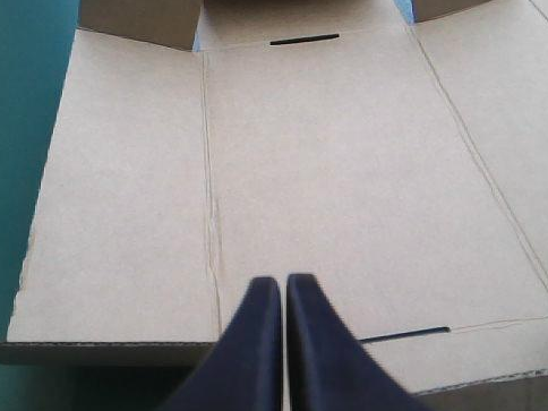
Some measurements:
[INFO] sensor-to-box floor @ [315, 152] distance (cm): 38
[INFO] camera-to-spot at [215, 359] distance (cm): 9
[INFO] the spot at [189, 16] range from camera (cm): 46
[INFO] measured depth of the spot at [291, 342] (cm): 10
